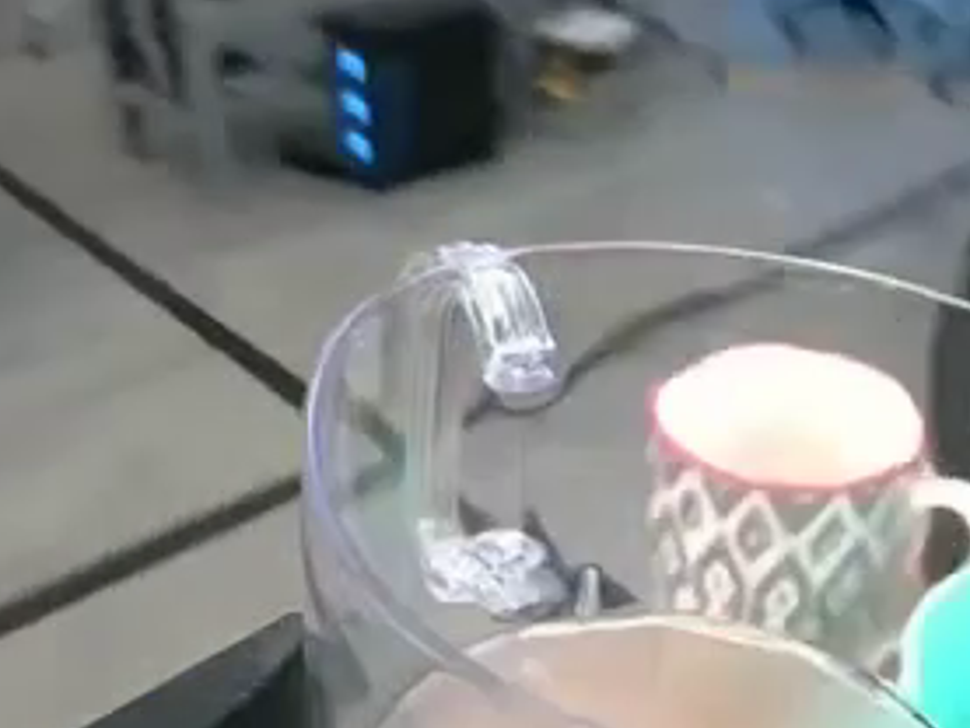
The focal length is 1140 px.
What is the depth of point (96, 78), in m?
4.36
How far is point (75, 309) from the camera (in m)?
2.81
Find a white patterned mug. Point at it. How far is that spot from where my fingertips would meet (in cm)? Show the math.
Where the fingertips would meet: at (676, 656), depth ≈ 11.0 cm
White patterned mug: at (796, 484), depth ≈ 12.3 cm
Ahead = object depth − fingertip depth = 12.3 − 11.0 = 1.3 cm
Right of the fingertips ≈ 1.4 cm
Down from the fingertips ≈ -1.6 cm
Distance = √(ahead² + right² + down²) = √(1.3² + 1.4² + (-1.6)²) = 2.5 cm
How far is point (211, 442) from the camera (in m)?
2.31
